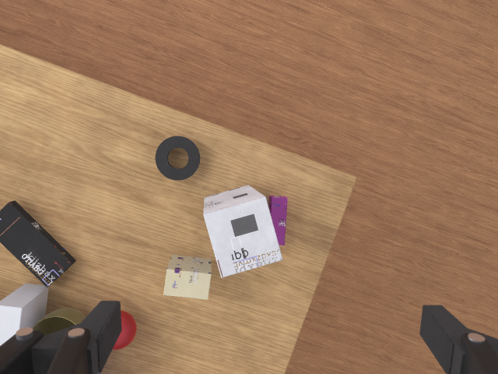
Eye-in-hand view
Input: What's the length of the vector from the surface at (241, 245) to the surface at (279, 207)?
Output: 7.9 inches
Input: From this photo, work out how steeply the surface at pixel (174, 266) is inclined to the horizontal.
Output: 89 degrees
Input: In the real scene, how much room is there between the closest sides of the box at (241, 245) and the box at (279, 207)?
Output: 0.4 inches
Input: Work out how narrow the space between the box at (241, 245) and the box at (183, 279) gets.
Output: 1.1 inches
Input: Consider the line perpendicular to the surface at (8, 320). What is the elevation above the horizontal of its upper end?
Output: 90 degrees
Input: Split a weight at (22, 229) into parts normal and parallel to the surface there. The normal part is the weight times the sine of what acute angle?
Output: 90 degrees
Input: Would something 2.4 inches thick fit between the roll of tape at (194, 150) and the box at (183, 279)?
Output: yes
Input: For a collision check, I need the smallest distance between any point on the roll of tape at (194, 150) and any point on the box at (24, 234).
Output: 7.4 inches
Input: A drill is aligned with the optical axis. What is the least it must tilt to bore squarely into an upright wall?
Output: 83 degrees
